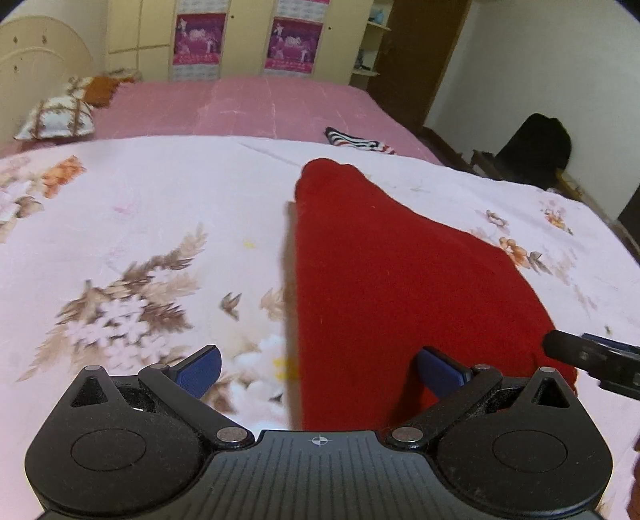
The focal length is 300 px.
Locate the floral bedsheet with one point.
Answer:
(140, 224)

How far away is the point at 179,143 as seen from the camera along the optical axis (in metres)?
0.317

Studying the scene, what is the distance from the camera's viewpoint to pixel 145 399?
0.081 meters

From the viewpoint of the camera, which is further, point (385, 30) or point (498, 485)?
point (385, 30)

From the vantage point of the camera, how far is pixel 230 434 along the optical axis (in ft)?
0.200

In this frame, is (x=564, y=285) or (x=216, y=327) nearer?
(x=216, y=327)

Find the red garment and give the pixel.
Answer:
[392, 288]

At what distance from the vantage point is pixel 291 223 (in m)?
0.270

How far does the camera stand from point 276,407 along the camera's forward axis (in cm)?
15.9

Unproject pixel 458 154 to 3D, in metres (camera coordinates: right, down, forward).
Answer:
(1.421, -1.233, 2.669)

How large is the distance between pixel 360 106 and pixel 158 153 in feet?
4.683

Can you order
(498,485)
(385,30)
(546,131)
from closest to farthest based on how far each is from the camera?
(498,485) < (546,131) < (385,30)

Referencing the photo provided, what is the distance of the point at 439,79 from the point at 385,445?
3.498m

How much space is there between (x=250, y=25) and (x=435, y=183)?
2.186m

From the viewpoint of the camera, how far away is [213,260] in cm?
22.3

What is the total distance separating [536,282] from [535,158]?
2080mm

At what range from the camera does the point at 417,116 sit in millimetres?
2851

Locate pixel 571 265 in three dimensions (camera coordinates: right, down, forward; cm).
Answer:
(37.7, -1.3, 33.1)

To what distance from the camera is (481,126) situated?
228.7cm
